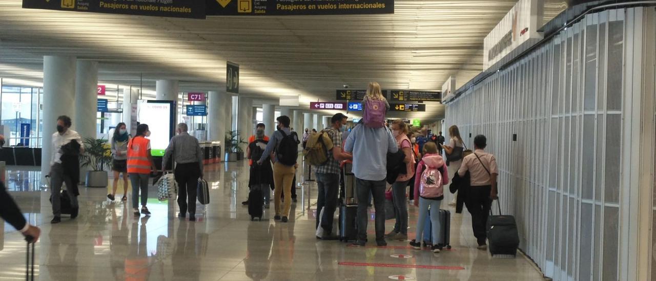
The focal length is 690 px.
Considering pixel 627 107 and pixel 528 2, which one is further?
pixel 528 2

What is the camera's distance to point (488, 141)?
1316 cm

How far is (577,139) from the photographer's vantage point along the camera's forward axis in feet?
21.5

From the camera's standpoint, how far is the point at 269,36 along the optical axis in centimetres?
1447

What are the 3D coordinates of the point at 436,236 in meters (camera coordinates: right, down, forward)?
(1.41, 1.24, 8.95)

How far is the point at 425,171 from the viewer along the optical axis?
8.98m

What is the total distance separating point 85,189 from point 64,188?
16.2 feet

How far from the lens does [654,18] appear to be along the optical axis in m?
5.69

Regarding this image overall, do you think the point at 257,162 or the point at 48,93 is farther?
the point at 48,93

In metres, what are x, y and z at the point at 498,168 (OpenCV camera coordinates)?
(2.93, 0.49, 11.80)

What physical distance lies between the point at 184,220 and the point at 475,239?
485 centimetres

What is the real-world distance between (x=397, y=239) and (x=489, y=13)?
4.07 metres

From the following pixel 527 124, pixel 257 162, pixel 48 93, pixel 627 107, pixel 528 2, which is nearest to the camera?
pixel 627 107

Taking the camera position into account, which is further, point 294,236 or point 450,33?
point 450,33

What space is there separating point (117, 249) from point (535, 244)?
17.2 ft

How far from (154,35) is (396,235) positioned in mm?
7797

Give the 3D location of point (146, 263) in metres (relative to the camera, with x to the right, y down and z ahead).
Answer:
(-2.05, 1.39, 7.79)

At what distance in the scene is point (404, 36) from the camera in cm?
1431

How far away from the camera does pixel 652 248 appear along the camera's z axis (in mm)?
5707

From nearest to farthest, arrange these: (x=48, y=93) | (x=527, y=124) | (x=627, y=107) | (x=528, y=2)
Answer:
(x=627, y=107)
(x=528, y=2)
(x=527, y=124)
(x=48, y=93)

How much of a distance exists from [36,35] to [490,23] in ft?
32.3

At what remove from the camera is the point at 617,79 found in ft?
19.4

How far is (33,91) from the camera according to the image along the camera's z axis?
44250mm
